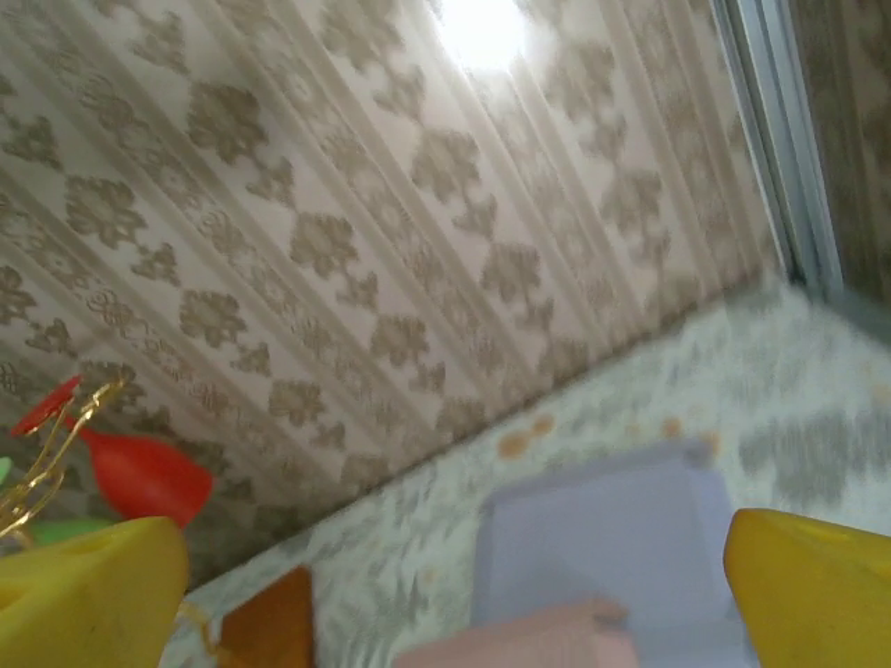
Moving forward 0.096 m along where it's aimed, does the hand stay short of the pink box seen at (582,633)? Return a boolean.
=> true
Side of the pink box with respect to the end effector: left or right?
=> right
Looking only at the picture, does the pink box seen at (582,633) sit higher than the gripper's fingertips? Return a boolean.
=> false
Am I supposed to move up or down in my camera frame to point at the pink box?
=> down
